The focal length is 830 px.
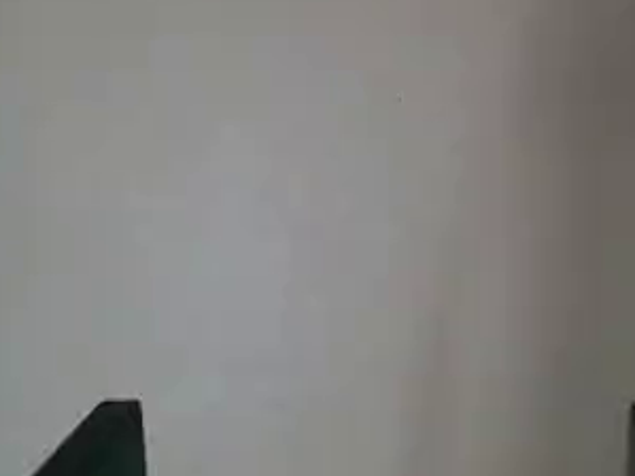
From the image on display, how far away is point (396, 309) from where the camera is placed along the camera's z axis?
22.89 inches

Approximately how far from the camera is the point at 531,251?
56.0 centimetres

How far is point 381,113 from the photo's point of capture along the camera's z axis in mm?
558

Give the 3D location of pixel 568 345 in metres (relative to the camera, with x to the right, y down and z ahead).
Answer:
(0.175, 0.075, 0.569)

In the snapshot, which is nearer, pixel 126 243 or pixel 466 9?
pixel 466 9

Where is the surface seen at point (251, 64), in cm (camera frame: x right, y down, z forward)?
(-4.4, -11.8, 56.4)

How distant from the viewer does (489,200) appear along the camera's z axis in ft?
1.831

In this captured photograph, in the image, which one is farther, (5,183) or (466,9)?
(5,183)

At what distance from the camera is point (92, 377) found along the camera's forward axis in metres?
0.622

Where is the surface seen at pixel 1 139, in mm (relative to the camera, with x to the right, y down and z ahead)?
(-216, -70, 600)

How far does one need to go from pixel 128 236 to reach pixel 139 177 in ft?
0.140

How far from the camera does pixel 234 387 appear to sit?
608mm

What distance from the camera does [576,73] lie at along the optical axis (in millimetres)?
533

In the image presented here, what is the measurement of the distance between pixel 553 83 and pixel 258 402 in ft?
0.997

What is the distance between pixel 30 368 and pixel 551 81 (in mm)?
417

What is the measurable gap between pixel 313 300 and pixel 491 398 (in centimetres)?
14.3

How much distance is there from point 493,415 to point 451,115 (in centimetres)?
21.3

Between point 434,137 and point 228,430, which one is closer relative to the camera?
point 434,137

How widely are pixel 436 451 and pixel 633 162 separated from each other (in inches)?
9.69

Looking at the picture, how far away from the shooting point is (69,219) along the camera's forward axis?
604mm

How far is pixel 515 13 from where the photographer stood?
1.746ft
